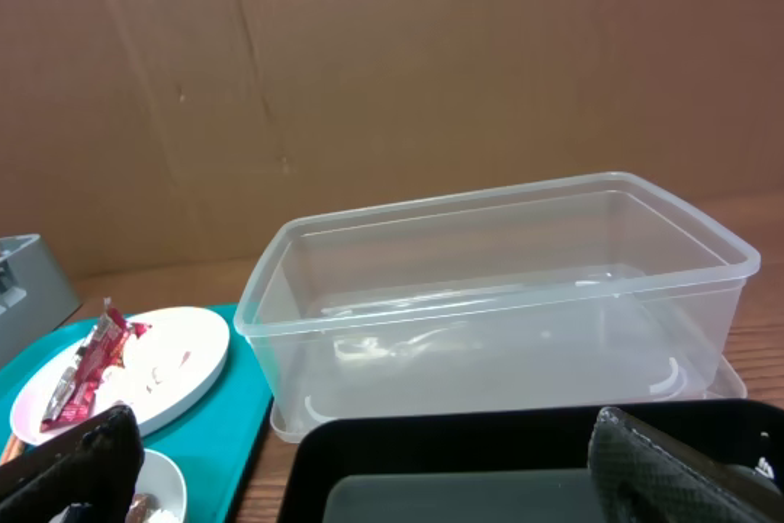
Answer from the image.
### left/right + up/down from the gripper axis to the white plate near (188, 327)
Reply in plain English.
To center the white plate near (188, 327) on the tool axis, the gripper moves 18.1cm to the left and 19.1cm down.

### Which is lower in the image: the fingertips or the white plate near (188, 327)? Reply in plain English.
The fingertips are lower in the image.

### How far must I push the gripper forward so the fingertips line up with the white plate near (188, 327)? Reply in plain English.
In the pointing direction, the distance still to close between the jaws and the white plate near (188, 327) is 33.4cm.

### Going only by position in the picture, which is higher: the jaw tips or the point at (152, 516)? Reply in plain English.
The jaw tips are higher in the picture.

